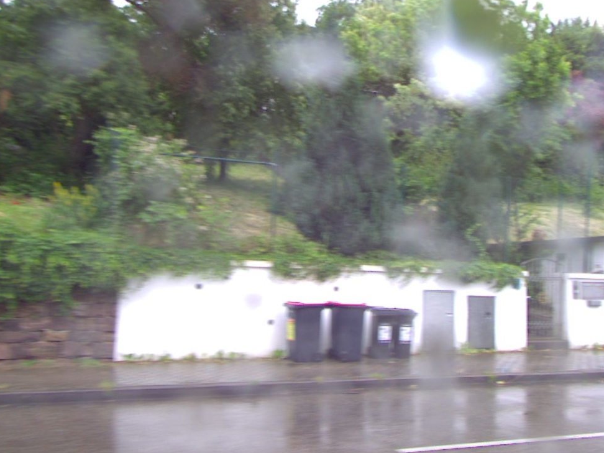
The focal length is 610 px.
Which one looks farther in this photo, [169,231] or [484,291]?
[484,291]

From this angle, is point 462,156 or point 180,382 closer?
point 180,382

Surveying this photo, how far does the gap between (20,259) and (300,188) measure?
5.21m

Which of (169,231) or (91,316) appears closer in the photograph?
(91,316)

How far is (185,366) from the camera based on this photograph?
10401mm

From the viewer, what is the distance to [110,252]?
996 cm

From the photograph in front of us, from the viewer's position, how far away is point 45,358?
9445mm

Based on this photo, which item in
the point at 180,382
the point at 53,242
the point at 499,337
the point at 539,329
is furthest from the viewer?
the point at 539,329

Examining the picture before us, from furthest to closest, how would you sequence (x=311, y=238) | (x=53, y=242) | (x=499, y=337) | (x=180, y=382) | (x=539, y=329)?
(x=539, y=329) → (x=499, y=337) → (x=311, y=238) → (x=180, y=382) → (x=53, y=242)

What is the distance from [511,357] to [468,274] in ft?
6.85

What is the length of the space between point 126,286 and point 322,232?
3.88 metres

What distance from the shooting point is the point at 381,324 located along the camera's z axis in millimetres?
11384

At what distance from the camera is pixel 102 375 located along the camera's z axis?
9.85 meters

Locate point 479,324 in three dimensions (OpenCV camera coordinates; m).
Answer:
(3.79, 2.02, 13.02)

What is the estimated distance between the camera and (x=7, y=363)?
9236 mm

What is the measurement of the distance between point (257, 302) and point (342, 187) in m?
2.80

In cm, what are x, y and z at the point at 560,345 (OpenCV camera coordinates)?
(586, 259, 1377)

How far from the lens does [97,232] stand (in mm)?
10576

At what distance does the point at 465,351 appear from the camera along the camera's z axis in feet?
40.8

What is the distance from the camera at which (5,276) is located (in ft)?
30.6

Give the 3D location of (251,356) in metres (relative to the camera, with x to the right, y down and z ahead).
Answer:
(-0.90, 2.24, 10.86)

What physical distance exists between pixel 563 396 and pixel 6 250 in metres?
11.8

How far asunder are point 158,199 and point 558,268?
9.09 m
